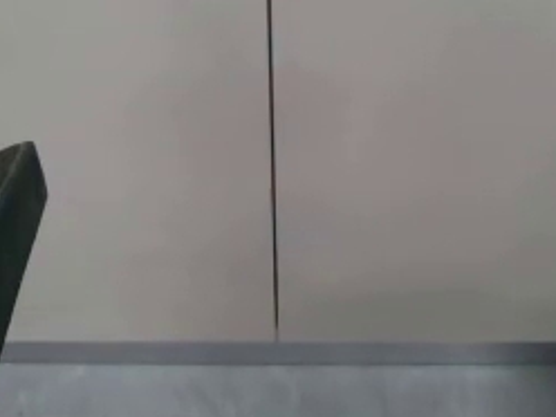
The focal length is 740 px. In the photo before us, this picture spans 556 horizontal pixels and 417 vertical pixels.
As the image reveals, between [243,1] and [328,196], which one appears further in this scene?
[328,196]

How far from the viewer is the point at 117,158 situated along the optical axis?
58.1 centimetres

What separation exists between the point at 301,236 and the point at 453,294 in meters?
0.167

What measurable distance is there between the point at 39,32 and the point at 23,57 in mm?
24

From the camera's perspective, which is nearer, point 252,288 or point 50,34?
point 50,34

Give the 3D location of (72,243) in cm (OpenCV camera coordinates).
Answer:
(-18.1, 3.0, 64.2)

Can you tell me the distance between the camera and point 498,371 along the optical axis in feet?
2.727

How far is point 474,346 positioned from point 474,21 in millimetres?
423

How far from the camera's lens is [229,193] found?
2.001 ft

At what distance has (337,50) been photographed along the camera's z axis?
52.2 cm

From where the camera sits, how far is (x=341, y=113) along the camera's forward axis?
0.559 metres

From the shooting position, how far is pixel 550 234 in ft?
2.140

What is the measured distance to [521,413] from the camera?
2.598ft

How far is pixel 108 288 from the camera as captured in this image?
2.234 feet

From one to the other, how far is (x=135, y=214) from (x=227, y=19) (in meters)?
0.200

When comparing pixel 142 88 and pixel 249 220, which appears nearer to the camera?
pixel 142 88

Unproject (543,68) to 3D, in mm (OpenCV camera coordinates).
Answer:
(193, -103, 537)

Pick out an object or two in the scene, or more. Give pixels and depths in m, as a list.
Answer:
- closed cabinet doors (270, 52): 0.523 m
